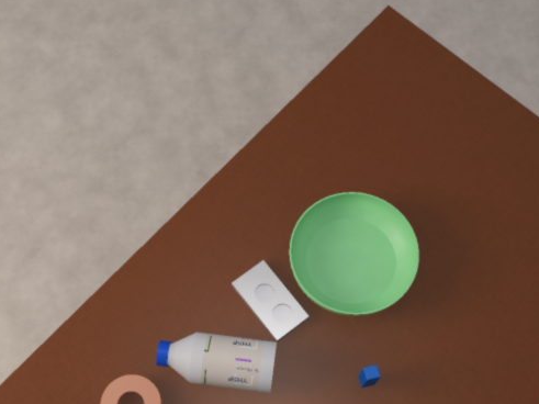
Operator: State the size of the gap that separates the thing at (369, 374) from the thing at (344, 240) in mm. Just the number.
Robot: 64
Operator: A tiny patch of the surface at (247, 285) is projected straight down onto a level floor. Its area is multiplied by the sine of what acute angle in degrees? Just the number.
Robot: 90
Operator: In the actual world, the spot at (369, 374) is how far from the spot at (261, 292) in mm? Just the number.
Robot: 172
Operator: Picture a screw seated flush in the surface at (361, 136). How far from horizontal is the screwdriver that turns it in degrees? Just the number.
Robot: 90
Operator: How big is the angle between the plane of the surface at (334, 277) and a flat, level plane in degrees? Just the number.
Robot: 0
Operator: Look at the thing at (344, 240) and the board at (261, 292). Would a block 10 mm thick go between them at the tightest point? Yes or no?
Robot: Yes
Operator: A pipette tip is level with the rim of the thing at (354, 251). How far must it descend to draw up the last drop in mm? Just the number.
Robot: 33
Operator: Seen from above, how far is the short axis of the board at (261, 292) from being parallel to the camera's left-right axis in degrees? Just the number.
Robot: 40
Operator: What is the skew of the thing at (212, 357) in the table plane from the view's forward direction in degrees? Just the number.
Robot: 86
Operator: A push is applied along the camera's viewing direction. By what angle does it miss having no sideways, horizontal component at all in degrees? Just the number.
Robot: 23
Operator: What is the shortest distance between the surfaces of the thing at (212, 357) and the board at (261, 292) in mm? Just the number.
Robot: 12
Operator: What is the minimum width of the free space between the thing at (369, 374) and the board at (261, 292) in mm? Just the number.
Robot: 92
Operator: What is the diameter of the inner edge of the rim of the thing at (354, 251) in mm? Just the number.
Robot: 154
